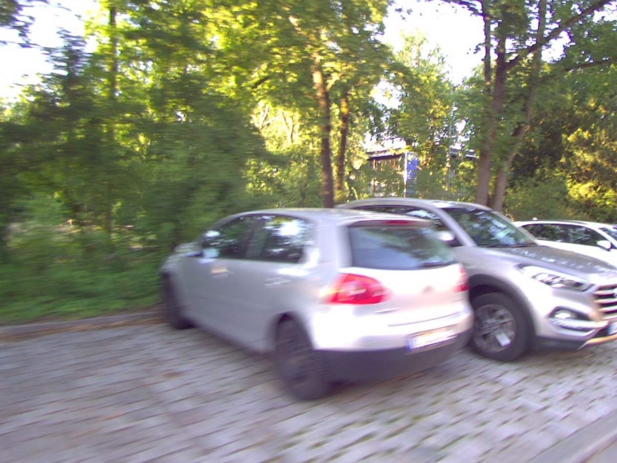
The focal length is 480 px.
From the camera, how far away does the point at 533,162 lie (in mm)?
22661

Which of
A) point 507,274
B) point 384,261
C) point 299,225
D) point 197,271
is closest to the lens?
point 384,261

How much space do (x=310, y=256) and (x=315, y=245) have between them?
9 centimetres

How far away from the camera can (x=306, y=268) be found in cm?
385

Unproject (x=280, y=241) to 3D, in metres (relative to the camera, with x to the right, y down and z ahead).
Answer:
(-0.24, 0.09, 4.32)

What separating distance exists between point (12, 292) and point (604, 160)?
19.1 metres

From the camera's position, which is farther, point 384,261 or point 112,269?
point 112,269

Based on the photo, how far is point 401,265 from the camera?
12.1 ft

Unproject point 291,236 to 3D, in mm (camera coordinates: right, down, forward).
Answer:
(-150, 42, 4521)

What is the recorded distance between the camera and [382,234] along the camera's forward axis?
388cm

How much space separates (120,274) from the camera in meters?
6.97

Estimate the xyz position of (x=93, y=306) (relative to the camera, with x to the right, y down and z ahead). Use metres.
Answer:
(-2.63, 0.88, 6.18)

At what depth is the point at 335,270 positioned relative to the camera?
363 cm

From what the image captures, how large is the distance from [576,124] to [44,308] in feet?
72.9

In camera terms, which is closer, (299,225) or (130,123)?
(299,225)

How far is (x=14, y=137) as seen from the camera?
8096 millimetres

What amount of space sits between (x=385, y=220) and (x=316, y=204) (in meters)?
0.67

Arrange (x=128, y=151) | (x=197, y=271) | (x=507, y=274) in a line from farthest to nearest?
(x=128, y=151), (x=197, y=271), (x=507, y=274)

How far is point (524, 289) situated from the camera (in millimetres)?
4614

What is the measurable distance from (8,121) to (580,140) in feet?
63.4

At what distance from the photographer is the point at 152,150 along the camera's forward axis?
9.36 metres

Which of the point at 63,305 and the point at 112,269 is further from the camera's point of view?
the point at 112,269

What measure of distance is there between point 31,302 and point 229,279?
9.23 feet
